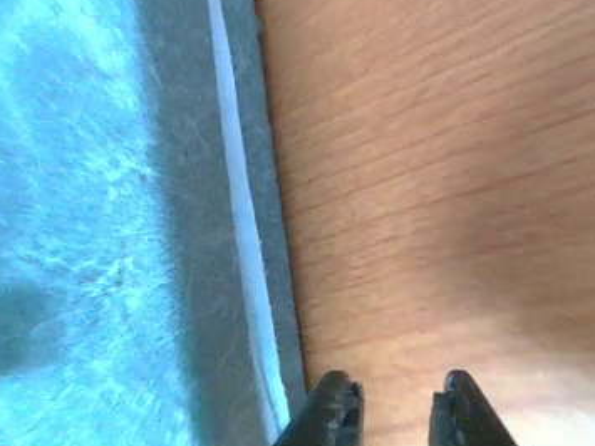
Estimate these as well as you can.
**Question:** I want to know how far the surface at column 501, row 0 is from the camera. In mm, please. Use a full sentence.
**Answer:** The distance between the lens and the surface at column 501, row 0 is 94 millimeters.

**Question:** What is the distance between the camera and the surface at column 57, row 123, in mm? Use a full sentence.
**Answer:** The range from the camera to the surface at column 57, row 123 is 112 millimeters.

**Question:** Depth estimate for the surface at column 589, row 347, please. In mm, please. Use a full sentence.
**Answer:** As far as I can tell, the surface at column 589, row 347 is 96 millimeters from the camera.

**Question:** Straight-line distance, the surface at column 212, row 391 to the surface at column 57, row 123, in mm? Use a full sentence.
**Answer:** As the crow flies, the surface at column 212, row 391 to the surface at column 57, row 123 is 50 millimeters.

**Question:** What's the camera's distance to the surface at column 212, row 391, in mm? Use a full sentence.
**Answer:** The surface at column 212, row 391 sits 109 millimeters from the camera.

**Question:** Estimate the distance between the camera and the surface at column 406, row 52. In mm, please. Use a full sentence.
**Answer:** From the viewpoint of this photo, the surface at column 406, row 52 is 106 millimeters away.

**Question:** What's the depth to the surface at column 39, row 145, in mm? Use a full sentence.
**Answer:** The camera is separated from the surface at column 39, row 145 by 116 millimeters.

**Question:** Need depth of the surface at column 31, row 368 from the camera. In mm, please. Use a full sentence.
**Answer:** The surface at column 31, row 368 has a depth from the camera of 128 millimeters.

